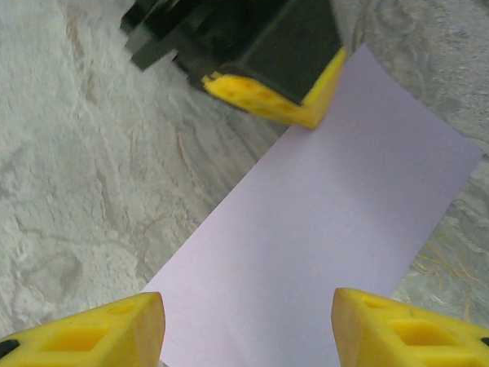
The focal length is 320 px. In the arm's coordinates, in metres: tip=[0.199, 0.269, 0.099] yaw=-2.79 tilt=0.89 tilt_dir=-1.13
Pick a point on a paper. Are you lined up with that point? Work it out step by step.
Paper: pixel (325, 243)
Going straight down, the gripper lands at: (266, 319)
Offset right in the picture ≈ 0.034 m
Offset up in the picture ≈ 0.039 m
Picture right, in the arm's axes = (cos(yaw), sin(yaw)) = (cos(-2.79), sin(-2.79)) = (-0.939, -0.344)
Picture up, in the arm's axes = (-sin(yaw), cos(yaw)) = (0.344, -0.939)
Move = offset right · picture right + offset up · picture up = 0.034 · (-0.939, -0.344) + 0.039 · (0.344, -0.939) = (-0.019, -0.048) m
New position = tip + move = (0.199, 0.269) + (-0.019, -0.048) = (0.180, 0.221) m
Length of the move = √((-0.019)² + (-0.048)²) = 0.052 m
Lined up (within 0.02 m)? 0.052 ≥ 0.02, so no
